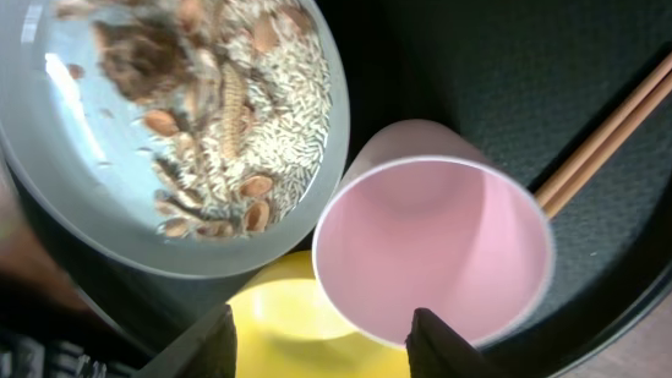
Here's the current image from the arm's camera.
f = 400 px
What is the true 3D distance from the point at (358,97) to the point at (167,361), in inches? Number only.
6.1
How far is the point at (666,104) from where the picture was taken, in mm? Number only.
183
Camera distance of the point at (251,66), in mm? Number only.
184
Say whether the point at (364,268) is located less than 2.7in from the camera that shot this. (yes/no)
no
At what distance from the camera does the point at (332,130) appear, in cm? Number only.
19.7
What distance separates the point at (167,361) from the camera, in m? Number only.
0.065
